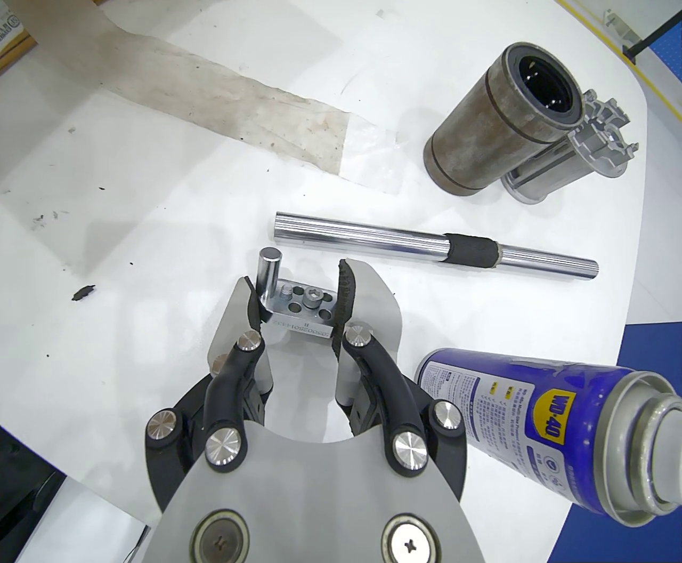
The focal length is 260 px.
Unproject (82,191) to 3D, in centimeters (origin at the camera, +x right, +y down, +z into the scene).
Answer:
(-13.4, -4.4, 13.1)

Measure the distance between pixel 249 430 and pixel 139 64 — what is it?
0.21m

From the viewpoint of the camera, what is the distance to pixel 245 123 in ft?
0.51

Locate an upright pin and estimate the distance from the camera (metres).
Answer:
(268,275), 0.106 metres

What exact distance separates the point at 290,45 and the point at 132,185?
144 mm

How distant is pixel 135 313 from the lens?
0.414 ft

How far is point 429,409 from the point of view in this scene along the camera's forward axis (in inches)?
2.76

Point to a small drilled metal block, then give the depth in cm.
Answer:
[300,320], 10.6 cm

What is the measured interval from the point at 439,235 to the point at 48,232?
0.701ft

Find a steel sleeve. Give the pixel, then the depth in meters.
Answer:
[495, 139], 0.121 meters

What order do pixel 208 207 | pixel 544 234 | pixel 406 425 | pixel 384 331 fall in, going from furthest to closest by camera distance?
pixel 544 234
pixel 208 207
pixel 384 331
pixel 406 425

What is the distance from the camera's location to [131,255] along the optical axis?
5.14 inches

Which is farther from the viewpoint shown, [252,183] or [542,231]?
[542,231]

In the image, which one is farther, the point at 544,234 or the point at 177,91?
the point at 544,234

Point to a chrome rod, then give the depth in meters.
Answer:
(383,243), 0.146 meters

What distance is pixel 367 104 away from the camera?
0.576ft

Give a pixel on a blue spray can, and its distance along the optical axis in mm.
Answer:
(534, 421), 76 mm

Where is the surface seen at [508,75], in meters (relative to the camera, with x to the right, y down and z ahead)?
(0.080, -0.088, 0.105)

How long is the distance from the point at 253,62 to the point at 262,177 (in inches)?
3.43

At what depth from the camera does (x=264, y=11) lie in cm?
17.5

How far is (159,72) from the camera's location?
0.15m

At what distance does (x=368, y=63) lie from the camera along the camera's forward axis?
0.599ft
